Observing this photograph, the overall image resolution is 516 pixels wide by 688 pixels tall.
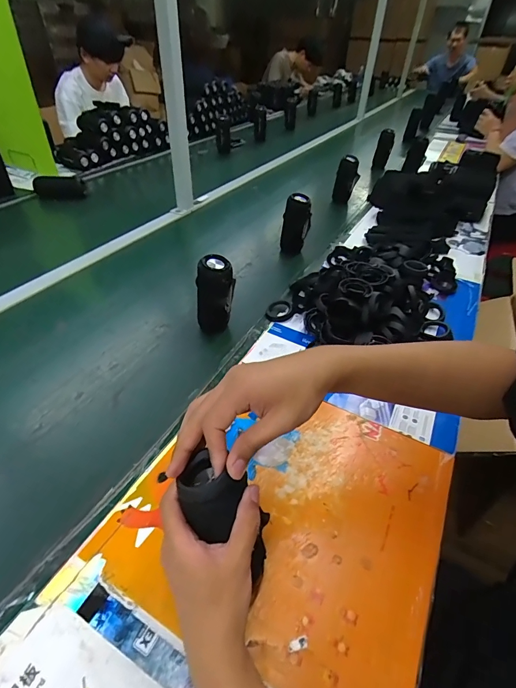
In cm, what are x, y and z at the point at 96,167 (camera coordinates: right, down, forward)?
(-70.0, -76.7, 155.9)

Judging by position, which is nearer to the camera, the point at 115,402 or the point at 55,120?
the point at 115,402

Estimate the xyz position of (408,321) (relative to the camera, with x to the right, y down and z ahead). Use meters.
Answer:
(0.288, -0.044, 0.688)

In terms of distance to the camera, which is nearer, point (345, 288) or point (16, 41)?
point (345, 288)

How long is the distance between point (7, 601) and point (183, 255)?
0.996 meters

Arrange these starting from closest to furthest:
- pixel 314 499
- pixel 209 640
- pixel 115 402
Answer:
pixel 209 640
pixel 314 499
pixel 115 402

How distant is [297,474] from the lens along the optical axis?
20.01 inches

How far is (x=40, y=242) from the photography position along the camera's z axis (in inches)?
55.10

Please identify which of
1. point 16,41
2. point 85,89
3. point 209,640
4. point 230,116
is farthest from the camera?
point 230,116

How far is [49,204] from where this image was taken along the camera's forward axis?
135.2 cm

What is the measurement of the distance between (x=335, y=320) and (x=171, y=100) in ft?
2.772

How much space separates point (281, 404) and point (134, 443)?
0.414m

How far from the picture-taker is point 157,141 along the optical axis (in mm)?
1786

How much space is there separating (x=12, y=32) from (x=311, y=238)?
3.720 feet

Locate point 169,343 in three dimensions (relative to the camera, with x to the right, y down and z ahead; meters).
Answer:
(-0.167, -0.001, 0.678)

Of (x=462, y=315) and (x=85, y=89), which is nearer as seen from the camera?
(x=462, y=315)

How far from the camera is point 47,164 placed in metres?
1.406

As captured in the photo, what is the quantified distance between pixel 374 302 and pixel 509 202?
1.427 metres

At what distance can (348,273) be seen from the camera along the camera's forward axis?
2.462ft

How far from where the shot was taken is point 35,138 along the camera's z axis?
133.1cm

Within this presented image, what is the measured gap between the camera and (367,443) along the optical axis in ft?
1.797

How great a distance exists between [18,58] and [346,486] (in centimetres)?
156.8

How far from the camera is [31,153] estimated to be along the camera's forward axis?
4.564 ft
